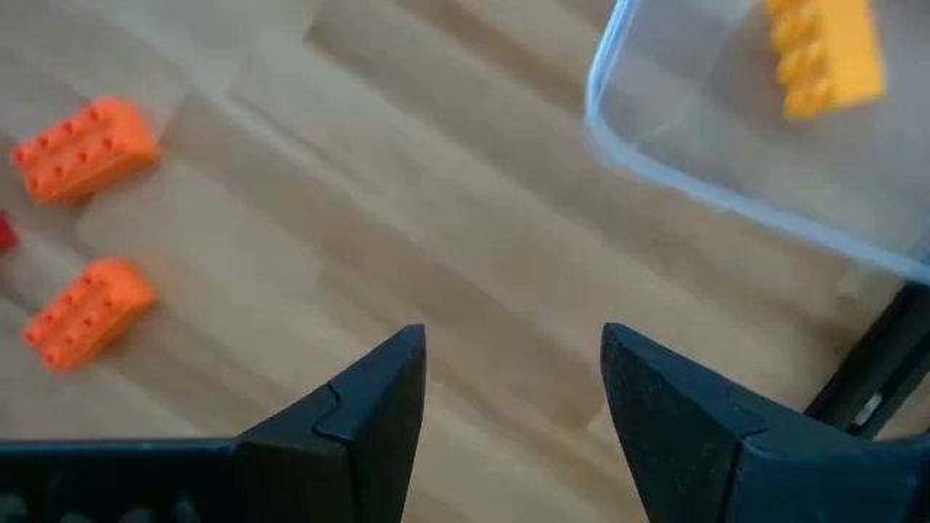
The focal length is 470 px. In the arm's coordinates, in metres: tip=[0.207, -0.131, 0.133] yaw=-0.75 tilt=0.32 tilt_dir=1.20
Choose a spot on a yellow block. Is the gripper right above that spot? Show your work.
Yellow block: pixel (821, 51)
Where the gripper would land: (526, 280)
Error right in the picture ≈ 0.125 m
Error up in the picture ≈ 0.102 m
Picture right, in the arm's axes = (cos(yaw), sin(yaw)) = (cos(-0.75), sin(-0.75)) = (0.732, -0.682)
Picture up, in the arm's axes = (-sin(yaw), cos(yaw)) = (0.682, 0.732)
Move = error right · picture right + error up · picture up = 0.125 · (0.732, -0.682) + 0.102 · (0.682, 0.732) = (0.161, -0.011) m
New position = tip + move = (0.207, -0.131) + (0.161, -0.011) = (0.368, -0.142) m
Distance to move = √(0.161² + (-0.011)²) = 0.161 m
Lined up (within 0.02 m)? 0.161 ≥ 0.02, so no
